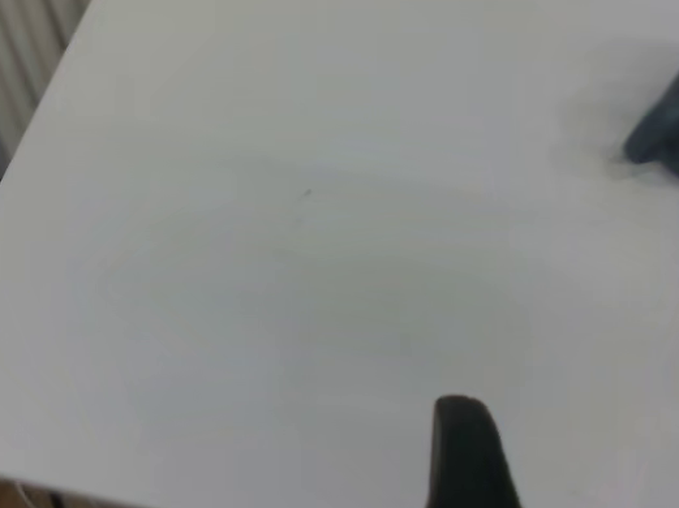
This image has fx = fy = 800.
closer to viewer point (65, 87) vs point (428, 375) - point (428, 375)
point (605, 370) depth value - 52.3 cm
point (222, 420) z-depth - 50.7 cm
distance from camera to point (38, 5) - 111.3 cm
